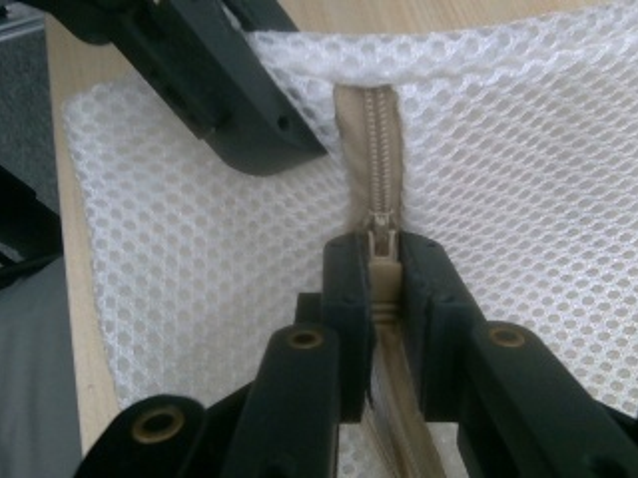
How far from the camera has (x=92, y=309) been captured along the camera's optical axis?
0.462 ft

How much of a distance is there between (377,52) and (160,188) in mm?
62

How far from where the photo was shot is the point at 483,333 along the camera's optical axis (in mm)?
67

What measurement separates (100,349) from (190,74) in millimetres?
88

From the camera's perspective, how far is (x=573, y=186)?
11.0cm

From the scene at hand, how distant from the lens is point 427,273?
0.081 metres

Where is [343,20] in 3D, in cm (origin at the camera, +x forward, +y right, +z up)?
(15.8, 0.9, 8.0)

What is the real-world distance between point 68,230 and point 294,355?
121 millimetres

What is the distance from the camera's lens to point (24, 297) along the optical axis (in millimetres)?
223

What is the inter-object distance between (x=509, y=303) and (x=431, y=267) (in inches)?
1.40

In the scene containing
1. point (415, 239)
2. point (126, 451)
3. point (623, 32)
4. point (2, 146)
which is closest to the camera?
point (126, 451)

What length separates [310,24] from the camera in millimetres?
160

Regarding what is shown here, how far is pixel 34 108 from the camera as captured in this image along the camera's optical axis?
3.070 ft

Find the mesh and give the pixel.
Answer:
(563, 180)

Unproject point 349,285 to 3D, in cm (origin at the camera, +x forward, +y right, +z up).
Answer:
(7.9, 0.6, -0.9)

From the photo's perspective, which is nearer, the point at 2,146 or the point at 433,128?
the point at 433,128

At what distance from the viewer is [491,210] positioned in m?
0.110

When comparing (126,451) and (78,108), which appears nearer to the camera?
(126,451)
